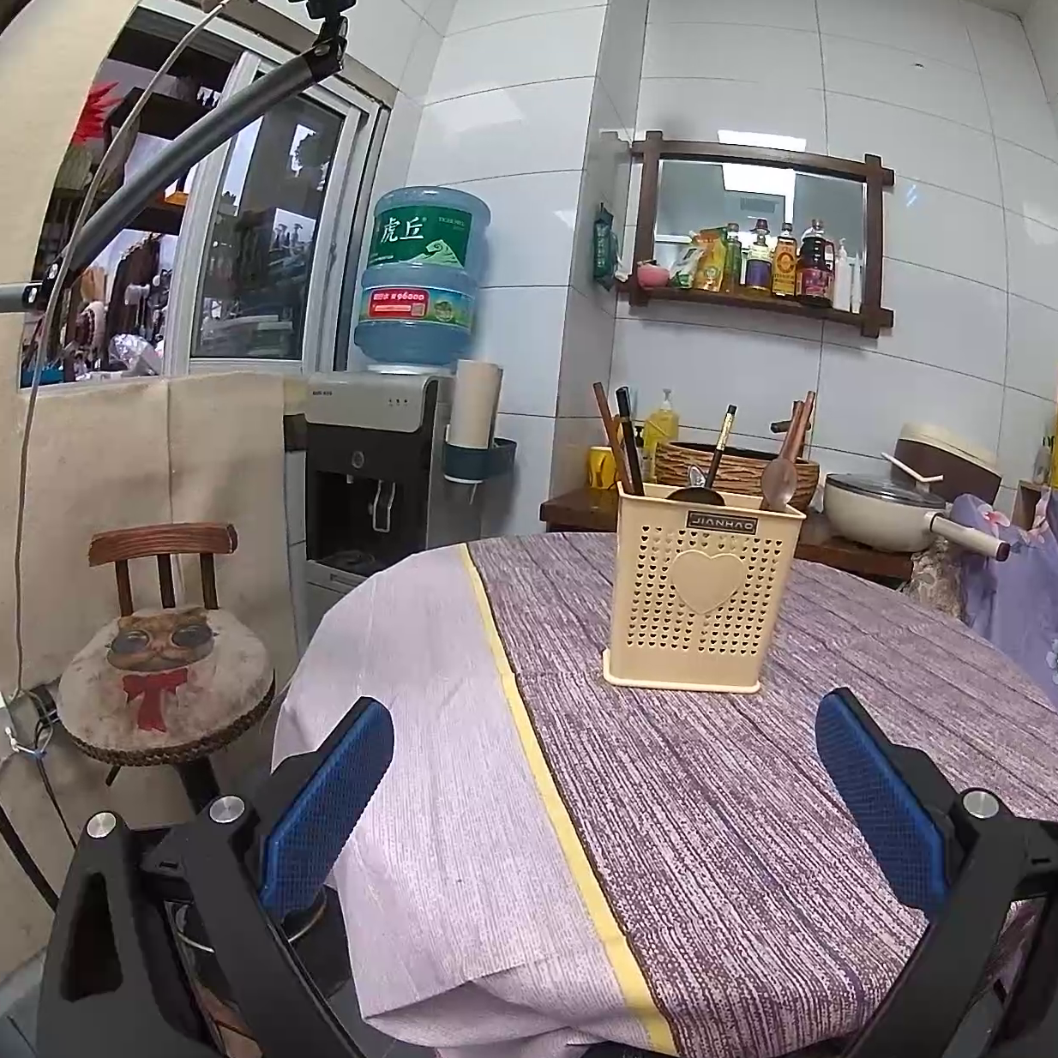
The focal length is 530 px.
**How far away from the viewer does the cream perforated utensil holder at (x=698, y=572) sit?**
38.0 centimeters

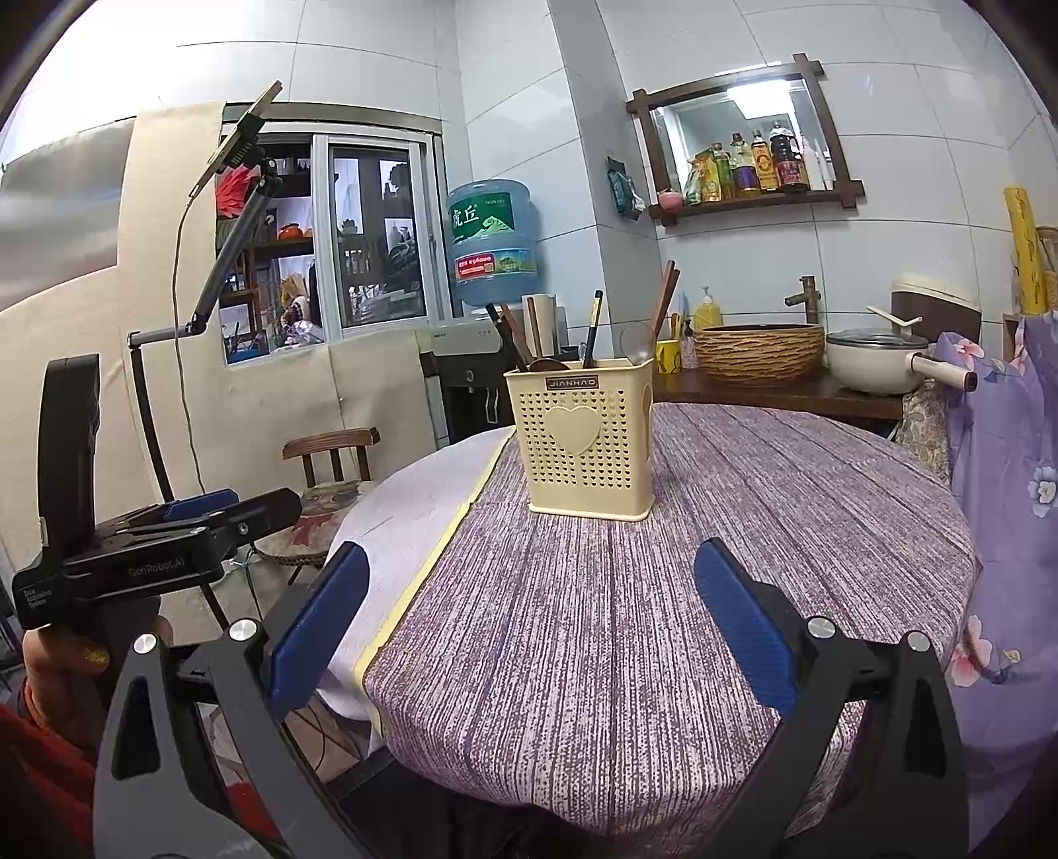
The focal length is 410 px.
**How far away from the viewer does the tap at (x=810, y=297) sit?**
93.9 centimeters

